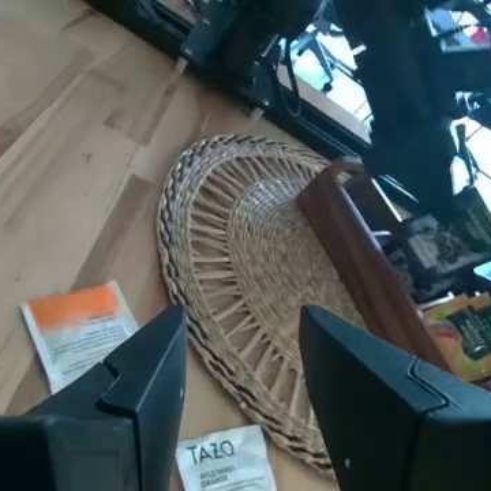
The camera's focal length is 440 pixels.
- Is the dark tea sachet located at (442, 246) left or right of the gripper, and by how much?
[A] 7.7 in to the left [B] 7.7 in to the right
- [B] 7.7 in to the right
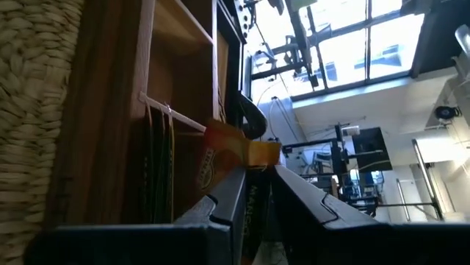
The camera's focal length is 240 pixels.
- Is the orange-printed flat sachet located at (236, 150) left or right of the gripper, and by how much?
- 0.5 in to the left
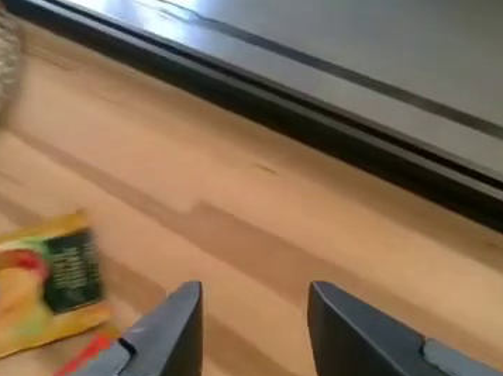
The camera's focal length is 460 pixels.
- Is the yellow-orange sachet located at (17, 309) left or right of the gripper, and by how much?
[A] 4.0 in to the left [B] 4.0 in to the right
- [A] 4.0 in to the left
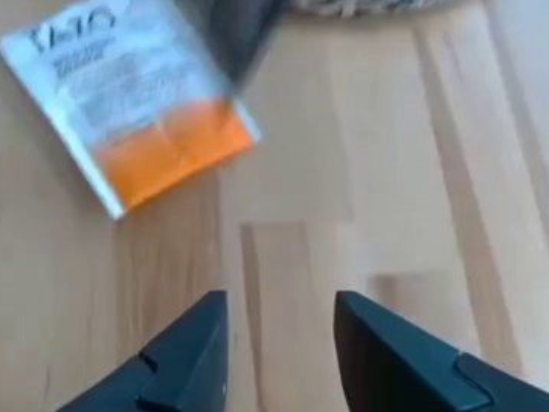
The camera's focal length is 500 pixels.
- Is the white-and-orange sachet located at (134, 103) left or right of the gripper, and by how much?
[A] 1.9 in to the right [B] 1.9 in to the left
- [B] 1.9 in to the left
